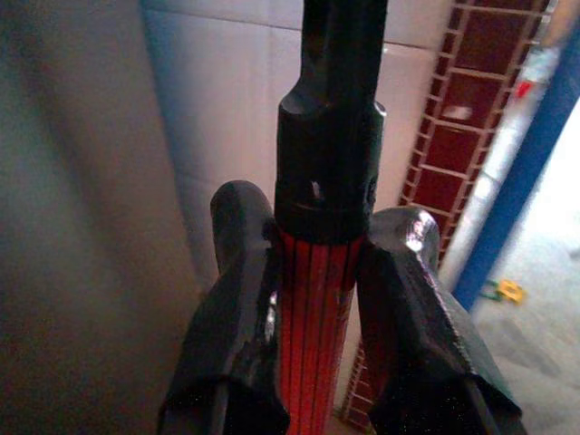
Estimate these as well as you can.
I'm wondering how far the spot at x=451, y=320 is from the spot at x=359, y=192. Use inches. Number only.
1.1
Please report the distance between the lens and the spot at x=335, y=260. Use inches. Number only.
3.3
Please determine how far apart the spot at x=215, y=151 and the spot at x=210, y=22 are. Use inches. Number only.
6.5
